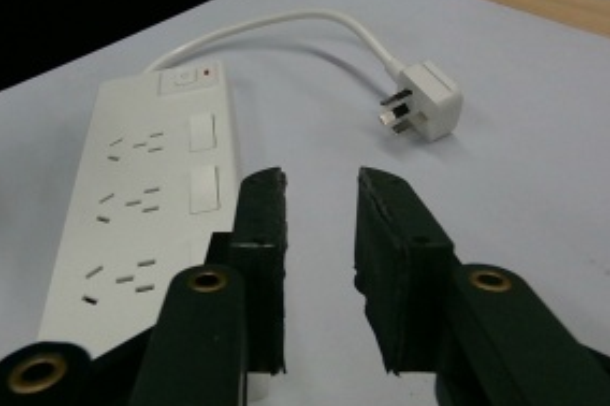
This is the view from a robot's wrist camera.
**Turn the image upside down: which of the white power strip or the plug would now appear lower?**
the plug

**Sweeping the white power strip away from the plug means moving it which way in the image, right or left?**
left

**If the aim is to nudge the white power strip so it ends up further from the plug, should the gripper contact the white power strip on its left or right side from the camera's perspective?**
right

